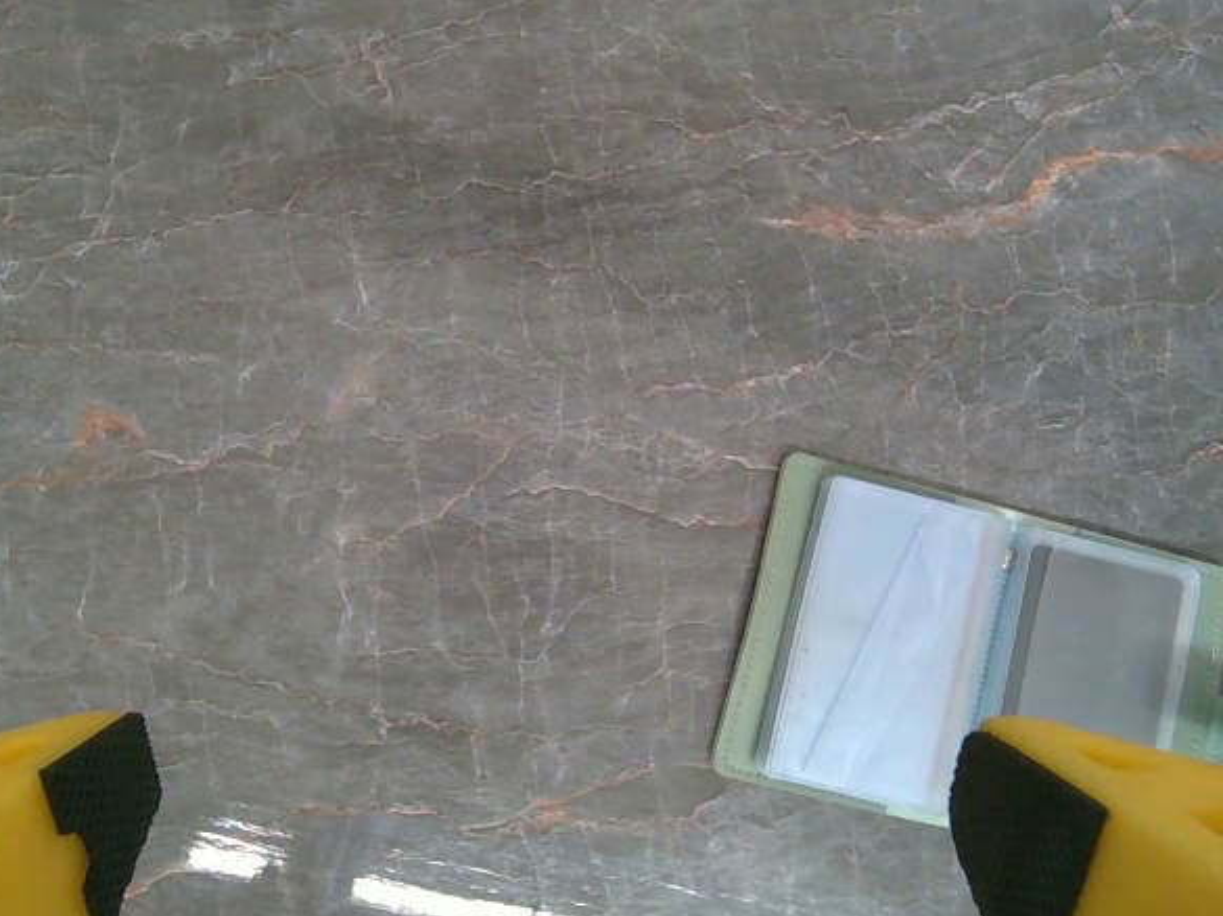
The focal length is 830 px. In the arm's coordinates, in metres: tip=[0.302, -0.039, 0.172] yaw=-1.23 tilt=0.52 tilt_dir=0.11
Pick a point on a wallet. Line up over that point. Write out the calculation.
Wallet: pixel (918, 613)
Going straight down, the gripper lands at: (492, 592)
Error right in the image ≈ 0.134 m
Error up in the image ≈ -0.009 m
Image right, in the arm's axes = (cos(yaw), sin(yaw)) = (cos(-1.23), sin(-1.23)) = (0.334, -0.942)
Image up, in the arm's axes = (-sin(yaw), cos(yaw)) = (0.942, 0.334)
Move = error right · image right + error up · image up = 0.134 · (0.334, -0.942) + (-0.009) · (0.942, 0.334) = (0.036, -0.129) m
Goal = tip + move = (0.302, -0.039) + (0.036, -0.129) = (0.338, -0.168) m
Distance to move = √(0.036² + (-0.129)²) = 0.134 m
Already lined up (within 0.02 m)? 0.134 ≥ 0.02, so no
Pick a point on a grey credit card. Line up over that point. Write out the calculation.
Grey credit card: pixel (1090, 666)
Going straight down, the gripper lands at: (492, 592)
Error right in the image ≈ 0.191 m
Error up in the image ≈ -0.027 m
Image right, in the arm's axes = (cos(yaw), sin(yaw)) = (cos(-1.23), sin(-1.23)) = (0.334, -0.942)
Image up, in the arm's axes = (-sin(yaw), cos(yaw)) = (0.942, 0.334)
Move = error right · image right + error up · image up = 0.191 · (0.334, -0.942) + (-0.027) · (0.942, 0.334) = (0.038, -0.189) m
Goal = tip + move = (0.302, -0.039) + (0.038, -0.189) = (0.340, -0.228) m
Distance to move = √(0.038² + (-0.189)²) = 0.193 m
Already lined up (within 0.02 m)? 0.193 ≥ 0.02, so no
